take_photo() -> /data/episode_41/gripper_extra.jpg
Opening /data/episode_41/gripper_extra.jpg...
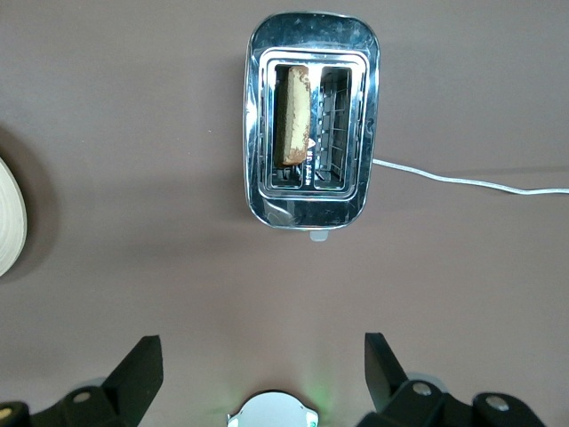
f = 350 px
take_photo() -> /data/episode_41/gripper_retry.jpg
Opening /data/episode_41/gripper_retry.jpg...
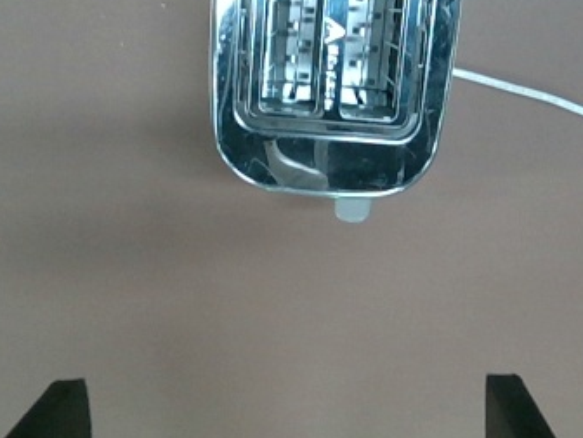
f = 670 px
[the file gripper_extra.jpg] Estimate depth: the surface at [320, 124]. In camera coordinates, the surface at [320, 124] has a depth of 50.3 centimeters.
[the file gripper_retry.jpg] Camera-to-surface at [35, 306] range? The range from the camera to the surface at [35, 306] is 66.7 centimeters.
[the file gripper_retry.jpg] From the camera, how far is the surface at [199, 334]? The distance from the camera to the surface at [199, 334] comes out to 67.0 centimeters.
